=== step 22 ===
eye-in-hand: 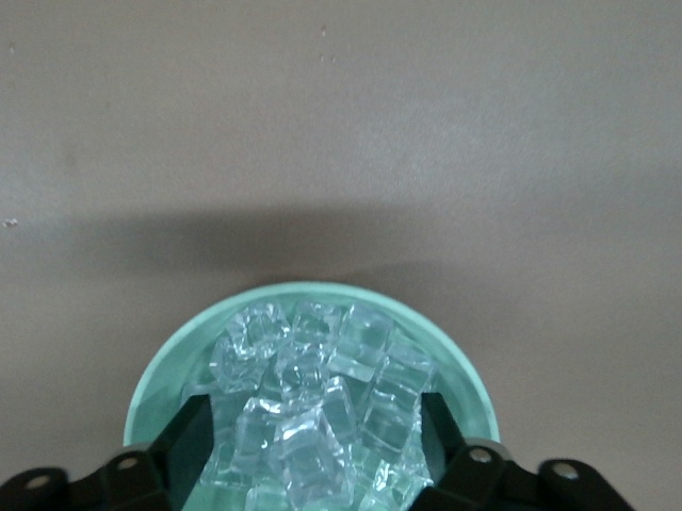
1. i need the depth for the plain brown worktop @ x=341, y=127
7.1 inches
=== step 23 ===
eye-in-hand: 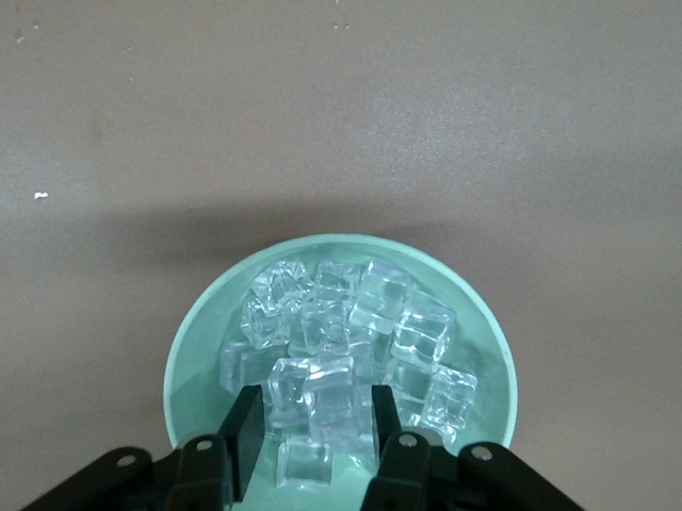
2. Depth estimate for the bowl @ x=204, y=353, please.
6.8 inches
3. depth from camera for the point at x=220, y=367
7.2 inches
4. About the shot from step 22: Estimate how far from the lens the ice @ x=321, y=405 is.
6.9 inches
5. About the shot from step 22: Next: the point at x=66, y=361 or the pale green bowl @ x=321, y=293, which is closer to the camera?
the pale green bowl @ x=321, y=293
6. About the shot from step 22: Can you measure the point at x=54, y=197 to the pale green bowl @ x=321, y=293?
5.4 inches
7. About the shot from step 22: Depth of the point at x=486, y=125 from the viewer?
7.1 inches
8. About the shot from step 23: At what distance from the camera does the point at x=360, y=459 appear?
7.6 inches
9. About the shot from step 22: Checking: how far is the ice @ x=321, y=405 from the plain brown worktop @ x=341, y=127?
4.7 inches
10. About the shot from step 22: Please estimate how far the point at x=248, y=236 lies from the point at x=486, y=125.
4.6 inches
